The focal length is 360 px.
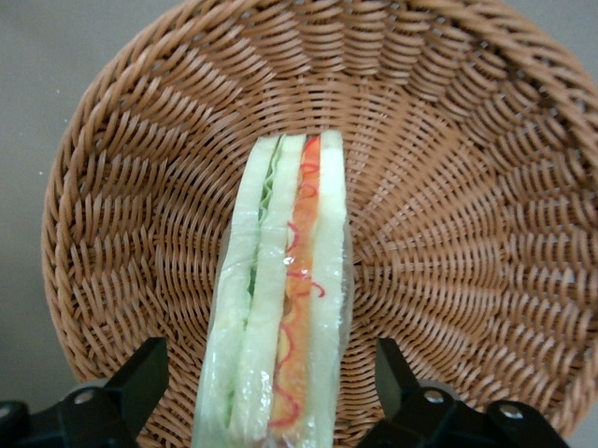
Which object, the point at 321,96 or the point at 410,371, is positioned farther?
the point at 321,96

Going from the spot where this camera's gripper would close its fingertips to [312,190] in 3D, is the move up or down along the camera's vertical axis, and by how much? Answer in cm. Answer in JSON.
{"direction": "up", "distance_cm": 6.9}

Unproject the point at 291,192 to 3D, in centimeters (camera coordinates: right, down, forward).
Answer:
(-0.4, -1.6, 16.3)

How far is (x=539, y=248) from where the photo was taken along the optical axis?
0.196 metres

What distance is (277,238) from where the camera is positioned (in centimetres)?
15.0

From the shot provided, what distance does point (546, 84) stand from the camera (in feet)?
0.497

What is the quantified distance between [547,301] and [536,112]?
101 mm

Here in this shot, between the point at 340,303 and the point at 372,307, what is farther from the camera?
the point at 372,307

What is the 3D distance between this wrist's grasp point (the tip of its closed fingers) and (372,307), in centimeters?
8.3

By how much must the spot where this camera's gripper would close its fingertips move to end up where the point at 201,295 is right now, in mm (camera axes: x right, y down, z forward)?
(-52, -10, 67)

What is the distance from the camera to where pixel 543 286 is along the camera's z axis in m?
0.196

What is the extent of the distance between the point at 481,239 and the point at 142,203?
19.9 cm

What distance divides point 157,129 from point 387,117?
0.413 ft

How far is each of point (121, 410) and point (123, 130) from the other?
13.1 cm

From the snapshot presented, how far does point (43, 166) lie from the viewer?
0.233 m

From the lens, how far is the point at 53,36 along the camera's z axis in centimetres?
21.7

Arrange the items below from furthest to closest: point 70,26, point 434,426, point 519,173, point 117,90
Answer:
1. point 70,26
2. point 519,173
3. point 117,90
4. point 434,426

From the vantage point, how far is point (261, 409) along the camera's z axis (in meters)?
0.118

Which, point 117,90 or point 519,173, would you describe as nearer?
point 117,90

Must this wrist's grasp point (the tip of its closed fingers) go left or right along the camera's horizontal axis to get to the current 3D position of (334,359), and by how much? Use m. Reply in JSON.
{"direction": "right", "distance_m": 0.024}

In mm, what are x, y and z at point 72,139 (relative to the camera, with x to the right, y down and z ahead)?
(-111, -43, 174)

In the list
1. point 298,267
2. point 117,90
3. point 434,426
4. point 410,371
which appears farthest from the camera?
point 117,90

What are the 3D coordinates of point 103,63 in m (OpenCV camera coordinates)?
(-0.120, -0.101, 0.218)

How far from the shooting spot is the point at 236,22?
164 mm

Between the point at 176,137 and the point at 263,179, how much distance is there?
0.070 meters

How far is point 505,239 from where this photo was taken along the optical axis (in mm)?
210
